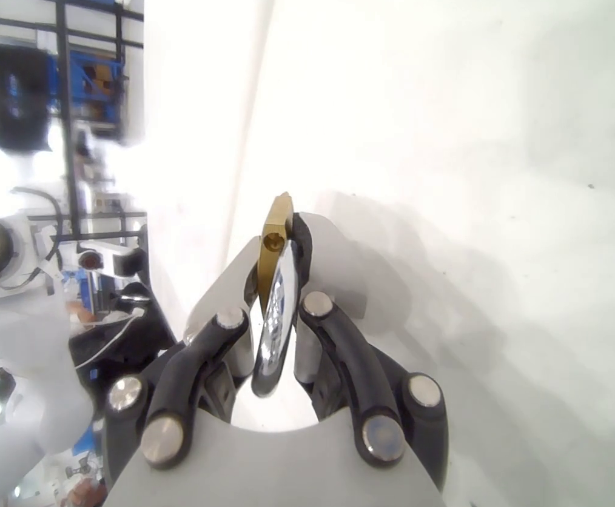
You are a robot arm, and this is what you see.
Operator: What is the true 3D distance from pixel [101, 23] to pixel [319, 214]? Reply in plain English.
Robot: Approximately 479.2 centimeters.
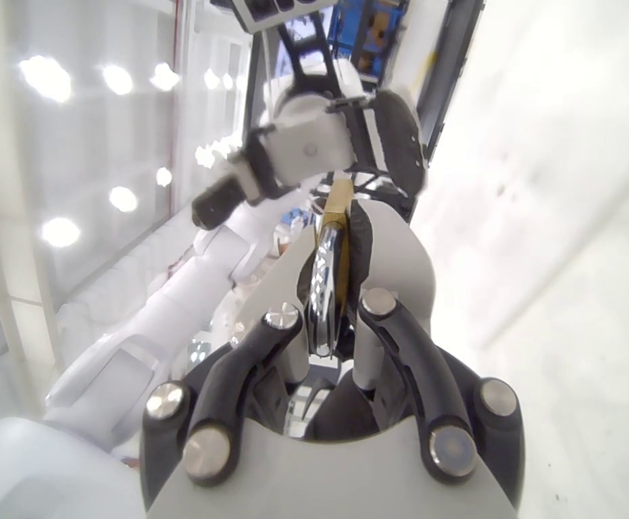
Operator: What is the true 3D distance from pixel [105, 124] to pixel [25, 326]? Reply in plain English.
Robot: Approximately 279.0 centimeters.
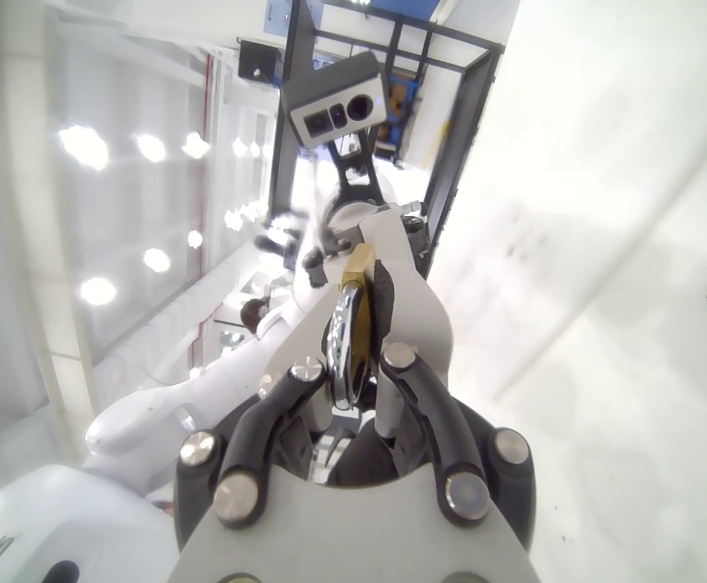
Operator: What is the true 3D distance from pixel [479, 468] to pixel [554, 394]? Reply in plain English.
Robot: Approximately 20.4 centimeters.
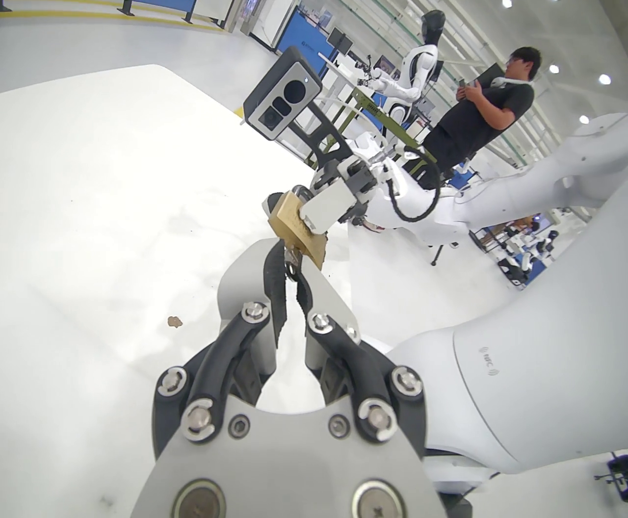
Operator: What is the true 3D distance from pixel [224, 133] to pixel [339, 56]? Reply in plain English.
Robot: Approximately 452.7 centimeters.
